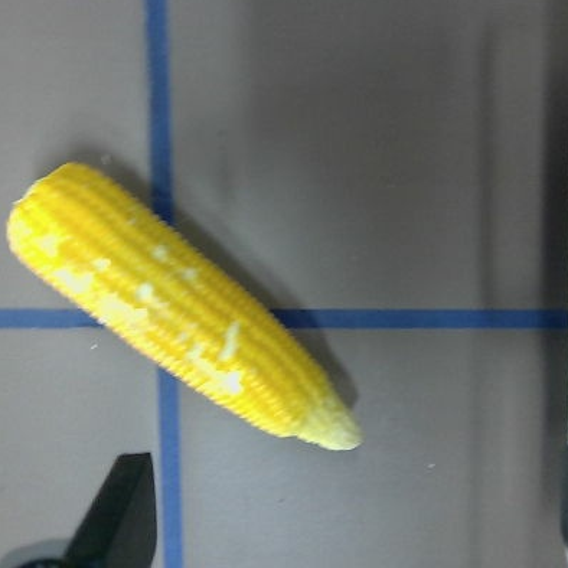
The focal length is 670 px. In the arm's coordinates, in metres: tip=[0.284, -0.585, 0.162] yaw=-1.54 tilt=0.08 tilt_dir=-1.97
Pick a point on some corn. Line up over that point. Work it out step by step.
Corn: pixel (81, 232)
Going straight down, the gripper lands at: (304, 292)
Gap right in the image ≈ -0.091 m
Gap up in the image ≈ 0.041 m
Image right, in the arm's axes = (cos(yaw), sin(yaw)) = (cos(-1.54), sin(-1.54)) = (0.031, -1.000)
Image up, in the arm's axes = (-sin(yaw), cos(yaw)) = (1.000, 0.031)
Move = gap right × image right + gap up × image up = -0.091 × (0.031, -1.000) + 0.041 × (1.000, 0.031) = (0.038, 0.092) m
Target = tip + move = (0.284, -0.585) + (0.038, 0.092) = (0.322, -0.493) m
Length of the move = √(0.038² + 0.092²) = 0.100 m
Already lined up (within 0.02 m)? 0.100 ≥ 0.02, so no
